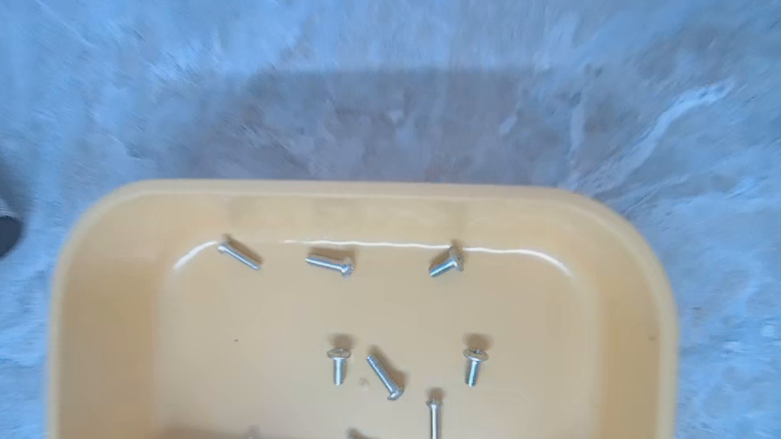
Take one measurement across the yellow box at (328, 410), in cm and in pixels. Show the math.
Physical size ≈ 24.3 cm
Endpoints: (48, 395), (672, 429)
Size in pixels = √((672 − 48)² + (429 − 395)²) = 625 px
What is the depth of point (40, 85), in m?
0.30
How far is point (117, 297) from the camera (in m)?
0.25
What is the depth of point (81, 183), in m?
0.29
